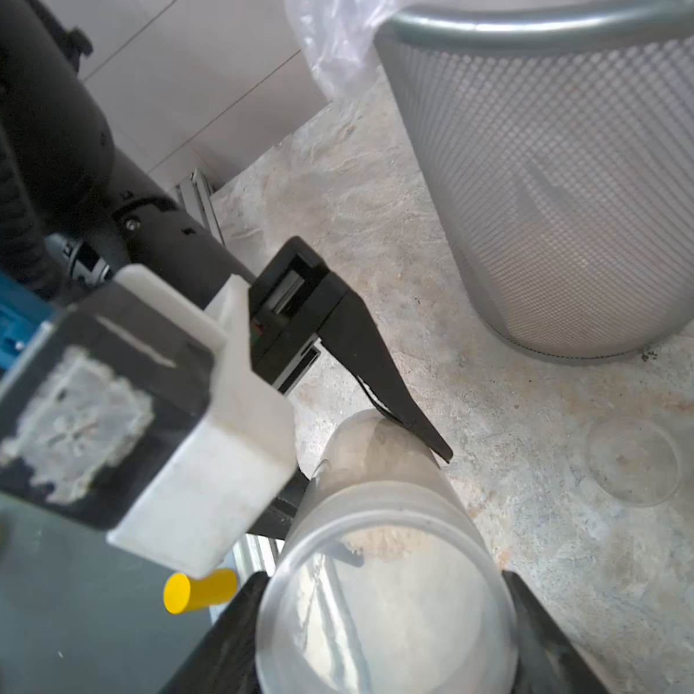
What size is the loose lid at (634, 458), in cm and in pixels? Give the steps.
Real span: about 6.5 cm
Opposite edges: (615, 498), (653, 422)
Span in the image = sqrt((653 - 615)^2 + (498 - 422)^2) = 85 px
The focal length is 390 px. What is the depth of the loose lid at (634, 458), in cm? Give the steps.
Distance = focal length * real span / span in the image = 390 * 6.5 / 85 = 29.8 cm
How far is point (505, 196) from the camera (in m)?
0.18
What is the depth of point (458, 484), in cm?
34.8
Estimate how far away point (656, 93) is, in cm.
11.9
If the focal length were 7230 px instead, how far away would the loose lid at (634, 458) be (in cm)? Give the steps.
Distance = focal length * real span / span in the image = 7230 * 6.5 / 85 = 552.9 cm
